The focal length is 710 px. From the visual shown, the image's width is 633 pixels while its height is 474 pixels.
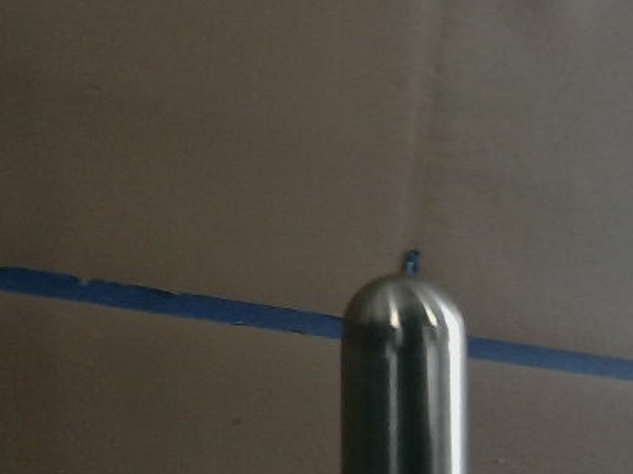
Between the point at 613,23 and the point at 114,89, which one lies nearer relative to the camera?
the point at 114,89

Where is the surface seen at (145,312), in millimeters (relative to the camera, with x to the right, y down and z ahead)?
(-69, 30, 295)

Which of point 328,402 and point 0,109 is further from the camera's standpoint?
point 328,402

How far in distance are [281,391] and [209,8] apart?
16.9 centimetres

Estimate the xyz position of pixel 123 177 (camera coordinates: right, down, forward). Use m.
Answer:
(-0.079, -0.025, 0.296)

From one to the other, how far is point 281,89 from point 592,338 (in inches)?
7.66

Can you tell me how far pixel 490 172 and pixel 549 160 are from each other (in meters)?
0.035

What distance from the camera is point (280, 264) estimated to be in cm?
31.1

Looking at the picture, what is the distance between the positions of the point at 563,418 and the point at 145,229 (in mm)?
214

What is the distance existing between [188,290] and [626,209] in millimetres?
227

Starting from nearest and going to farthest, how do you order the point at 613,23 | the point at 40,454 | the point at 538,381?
the point at 40,454, the point at 538,381, the point at 613,23

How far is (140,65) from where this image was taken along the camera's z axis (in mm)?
300

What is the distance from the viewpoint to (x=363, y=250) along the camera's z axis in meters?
0.323

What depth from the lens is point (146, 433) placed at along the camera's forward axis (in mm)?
293

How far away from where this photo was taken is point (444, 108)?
0.337m

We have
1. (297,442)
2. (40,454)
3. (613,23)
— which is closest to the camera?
(40,454)

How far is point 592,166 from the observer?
36.1cm

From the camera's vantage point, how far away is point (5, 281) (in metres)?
0.282

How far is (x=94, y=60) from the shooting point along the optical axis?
0.969ft

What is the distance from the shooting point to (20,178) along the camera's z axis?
286mm

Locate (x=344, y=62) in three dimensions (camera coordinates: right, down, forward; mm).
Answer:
(13, -81, 327)

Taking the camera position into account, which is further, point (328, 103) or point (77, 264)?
point (328, 103)

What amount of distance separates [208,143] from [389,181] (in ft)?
0.274
